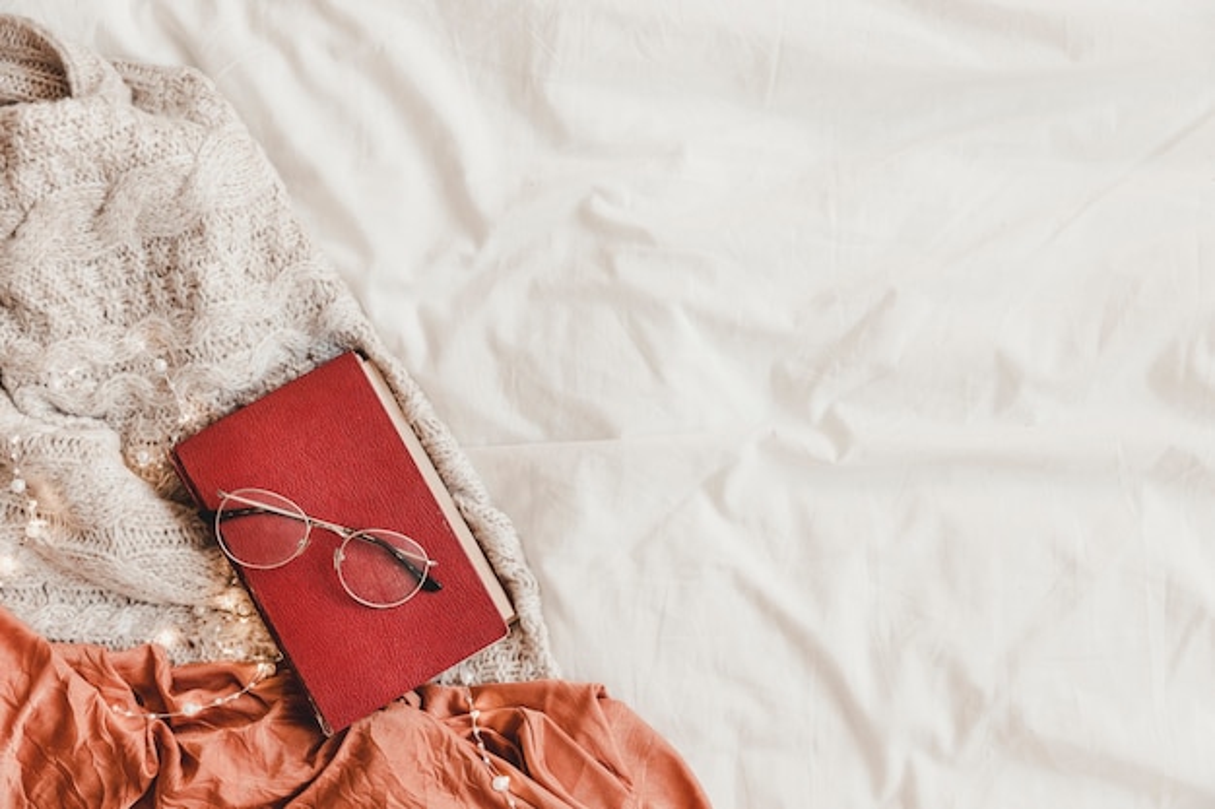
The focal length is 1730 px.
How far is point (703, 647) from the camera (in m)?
0.964
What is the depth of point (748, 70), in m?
1.004
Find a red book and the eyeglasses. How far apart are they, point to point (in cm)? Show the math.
Red book: pixel (352, 489), depth: about 96.7 cm
Eyeglasses: pixel (292, 532), depth: about 95.8 cm
Offset across the image: about 4.0 cm
Depth offset = 96.7 - 95.8 = 0.9 cm
Total distance = sqrt(offset across the image^2 + depth offset^2) = sqrt(4.0^2 + 0.9^2) = 4.1 cm
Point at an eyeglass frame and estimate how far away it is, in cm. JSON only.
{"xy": [307, 540], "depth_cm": 95.8}
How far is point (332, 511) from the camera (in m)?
0.966
